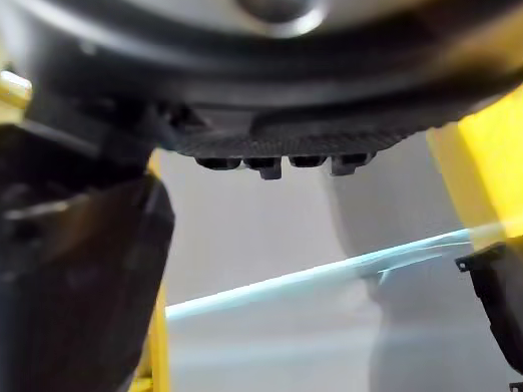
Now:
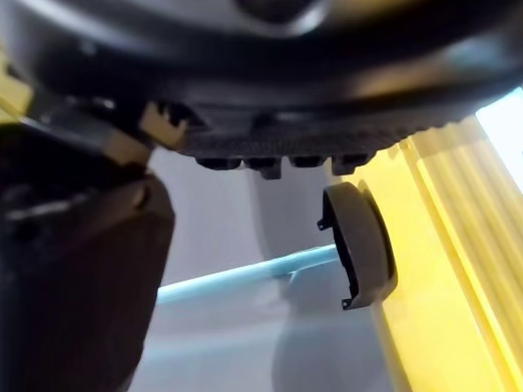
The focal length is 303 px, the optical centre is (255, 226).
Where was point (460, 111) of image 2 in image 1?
on the gripper
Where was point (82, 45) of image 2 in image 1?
on the gripper
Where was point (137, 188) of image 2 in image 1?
on the gripper
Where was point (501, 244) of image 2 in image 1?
out of view
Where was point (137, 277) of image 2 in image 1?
on the gripper
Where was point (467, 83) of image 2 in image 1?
on the gripper
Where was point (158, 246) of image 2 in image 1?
on the gripper
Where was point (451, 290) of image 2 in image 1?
out of view
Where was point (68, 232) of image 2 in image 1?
on the gripper
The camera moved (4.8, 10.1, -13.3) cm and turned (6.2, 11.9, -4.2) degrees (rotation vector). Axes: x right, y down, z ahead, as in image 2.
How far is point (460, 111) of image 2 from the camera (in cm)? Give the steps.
Same point in image 1: it moves with the camera, so can't triangulate
Estimated depth ≈ 6.0 cm
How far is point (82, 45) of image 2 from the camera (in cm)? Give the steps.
Same point in image 1: it moves with the camera, so can't triangulate
Estimated depth ≈ 4.6 cm
